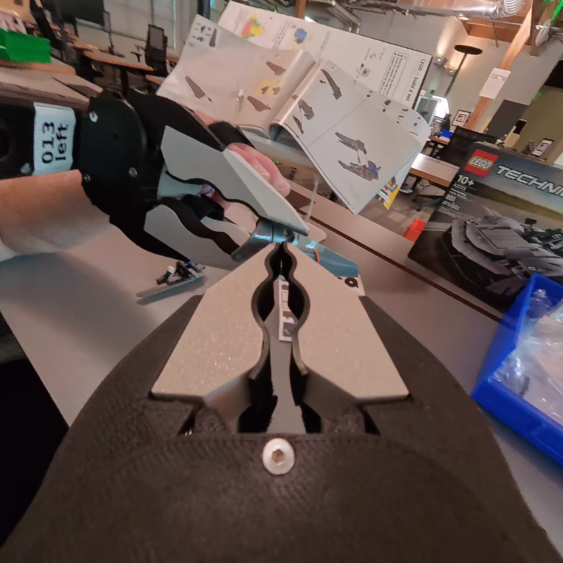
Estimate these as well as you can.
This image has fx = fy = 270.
In terms of distance from the camera, does the spot at pixel x=271, y=50 exceed the spot at pixel x=397, y=338?
yes
Which has the lower depth value, the spot at pixel x=435, y=484 or the spot at pixel x=339, y=132?
the spot at pixel x=435, y=484
Between the spot at pixel x=129, y=260 and the spot at pixel x=102, y=300, which is further from where the shot was taken?
the spot at pixel x=129, y=260
What's the z-distance of the spot at pixel x=246, y=278 from the camera?
103 millimeters
How far apart, point to point, are the spot at pixel x=271, y=50 and the spot at pixel x=397, y=338?
648 millimeters
